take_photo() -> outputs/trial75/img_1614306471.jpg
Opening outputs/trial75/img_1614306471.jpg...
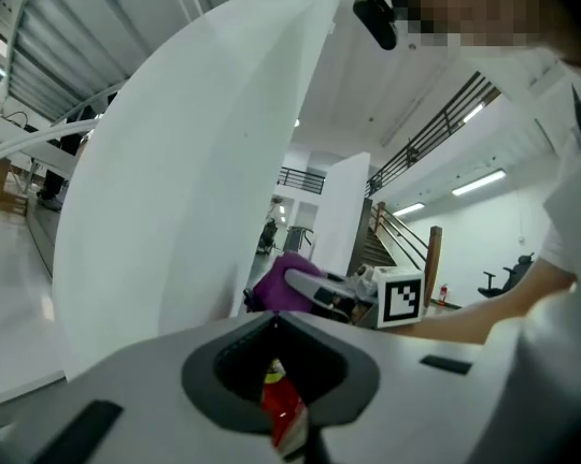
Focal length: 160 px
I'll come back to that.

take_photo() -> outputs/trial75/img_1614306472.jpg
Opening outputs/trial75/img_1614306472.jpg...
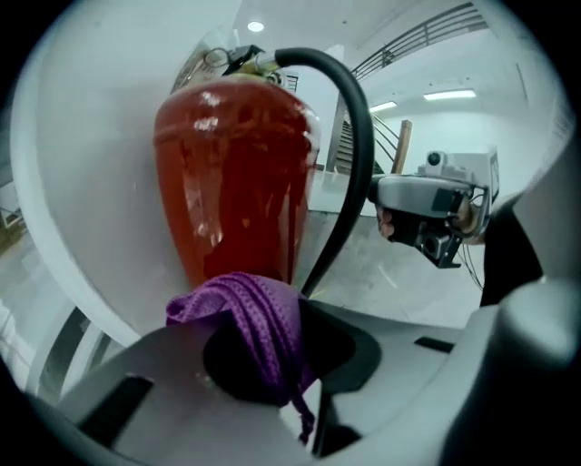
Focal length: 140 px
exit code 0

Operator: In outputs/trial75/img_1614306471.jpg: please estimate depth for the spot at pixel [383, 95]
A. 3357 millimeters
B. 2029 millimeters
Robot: A.
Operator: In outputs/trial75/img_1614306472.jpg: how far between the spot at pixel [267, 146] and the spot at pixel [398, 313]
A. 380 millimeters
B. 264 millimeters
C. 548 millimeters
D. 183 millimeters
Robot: C.
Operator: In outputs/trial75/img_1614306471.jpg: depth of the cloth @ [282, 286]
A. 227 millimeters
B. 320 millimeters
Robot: A.
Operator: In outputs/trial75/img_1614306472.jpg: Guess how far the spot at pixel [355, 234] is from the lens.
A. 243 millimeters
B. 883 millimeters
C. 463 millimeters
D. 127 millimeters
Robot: A.
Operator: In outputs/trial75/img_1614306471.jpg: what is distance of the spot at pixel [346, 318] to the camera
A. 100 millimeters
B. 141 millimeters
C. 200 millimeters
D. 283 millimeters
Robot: C.
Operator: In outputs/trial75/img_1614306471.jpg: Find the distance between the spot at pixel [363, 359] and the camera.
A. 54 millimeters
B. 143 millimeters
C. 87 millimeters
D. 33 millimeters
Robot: A.
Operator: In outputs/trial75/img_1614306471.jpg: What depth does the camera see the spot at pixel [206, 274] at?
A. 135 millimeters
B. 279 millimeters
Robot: A.
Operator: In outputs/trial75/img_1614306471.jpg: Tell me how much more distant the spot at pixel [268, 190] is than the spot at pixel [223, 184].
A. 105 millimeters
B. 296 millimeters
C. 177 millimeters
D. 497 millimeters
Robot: C.
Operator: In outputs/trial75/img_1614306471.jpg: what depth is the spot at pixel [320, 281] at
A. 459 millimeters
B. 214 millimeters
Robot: B.
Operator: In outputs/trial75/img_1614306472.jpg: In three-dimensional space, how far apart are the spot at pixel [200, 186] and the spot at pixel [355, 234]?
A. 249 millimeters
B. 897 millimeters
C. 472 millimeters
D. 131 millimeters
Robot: A.
